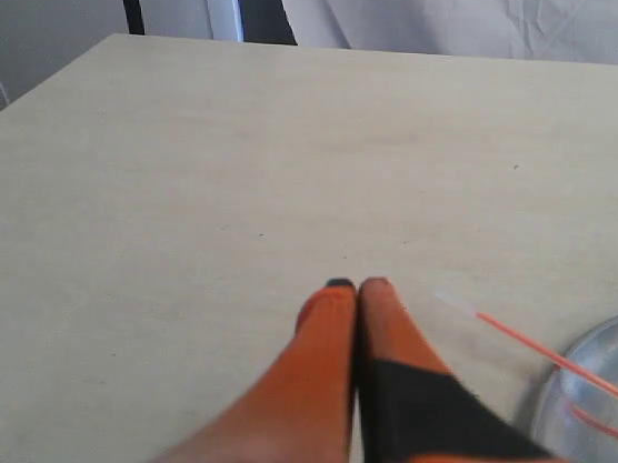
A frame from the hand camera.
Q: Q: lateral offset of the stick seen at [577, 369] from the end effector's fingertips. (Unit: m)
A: Right 0.117m
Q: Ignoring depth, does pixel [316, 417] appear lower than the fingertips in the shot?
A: Yes
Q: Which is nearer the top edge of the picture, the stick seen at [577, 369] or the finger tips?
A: The finger tips
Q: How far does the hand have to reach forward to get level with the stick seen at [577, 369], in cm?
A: 13.7cm
